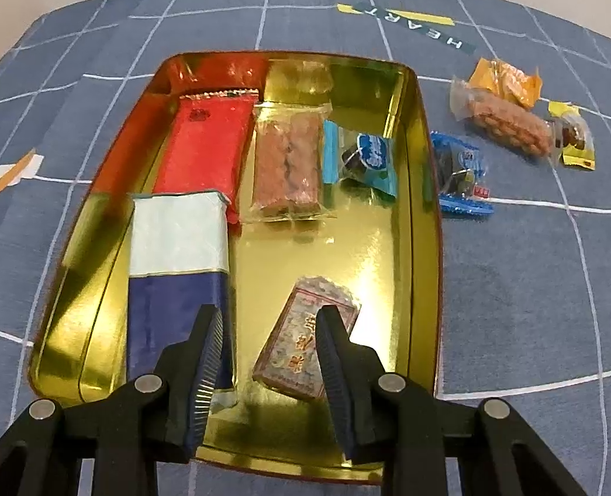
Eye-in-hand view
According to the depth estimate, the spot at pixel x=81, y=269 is 16 centimetres from the camera.
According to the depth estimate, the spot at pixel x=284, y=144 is 22 centimetres from the camera.
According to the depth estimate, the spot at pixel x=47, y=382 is 13 centimetres from the camera.
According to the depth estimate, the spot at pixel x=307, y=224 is 21 centimetres from the camera.
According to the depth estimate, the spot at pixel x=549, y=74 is 30 centimetres from the camera.
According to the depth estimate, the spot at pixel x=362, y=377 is 9 centimetres from the camera.
